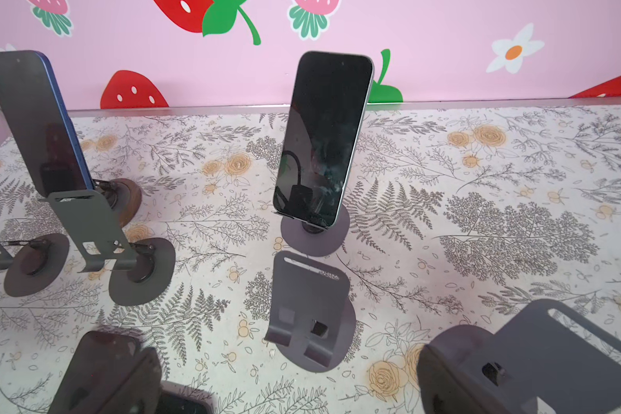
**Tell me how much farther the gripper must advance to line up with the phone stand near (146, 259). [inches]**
8.2 in

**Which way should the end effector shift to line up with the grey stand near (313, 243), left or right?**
right

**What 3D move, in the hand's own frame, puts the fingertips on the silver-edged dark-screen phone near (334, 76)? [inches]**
right: 1.7 in, up: 3.2 in and forward: 7.9 in

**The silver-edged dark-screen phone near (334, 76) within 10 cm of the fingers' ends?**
no

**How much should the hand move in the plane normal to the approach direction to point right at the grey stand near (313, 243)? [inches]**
right: 1.3 in and down: 3.5 in

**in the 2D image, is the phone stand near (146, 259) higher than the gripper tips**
yes

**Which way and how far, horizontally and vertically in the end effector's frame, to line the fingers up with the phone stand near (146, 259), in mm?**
left: 175 mm and down: 112 mm

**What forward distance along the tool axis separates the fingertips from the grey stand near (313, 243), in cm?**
20.6 cm

